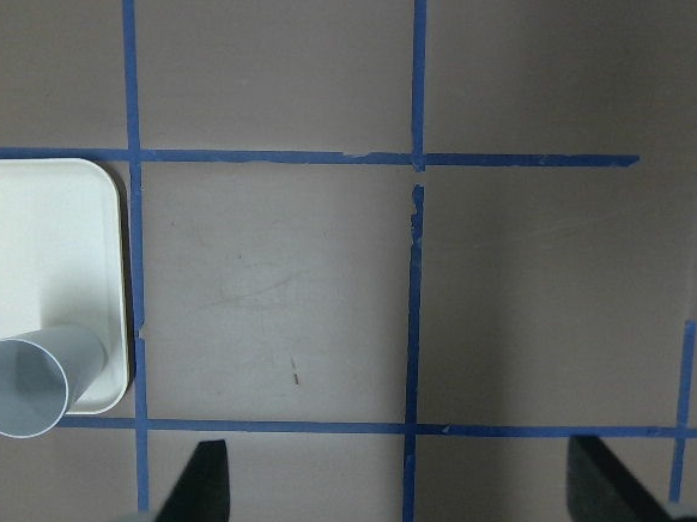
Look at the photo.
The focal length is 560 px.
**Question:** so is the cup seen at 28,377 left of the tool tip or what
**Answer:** yes

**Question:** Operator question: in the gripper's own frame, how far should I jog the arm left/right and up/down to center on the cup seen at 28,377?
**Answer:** It's 285 mm to the left and 82 mm down.

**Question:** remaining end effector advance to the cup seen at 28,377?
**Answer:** Roughly 293 mm ahead of the tips.

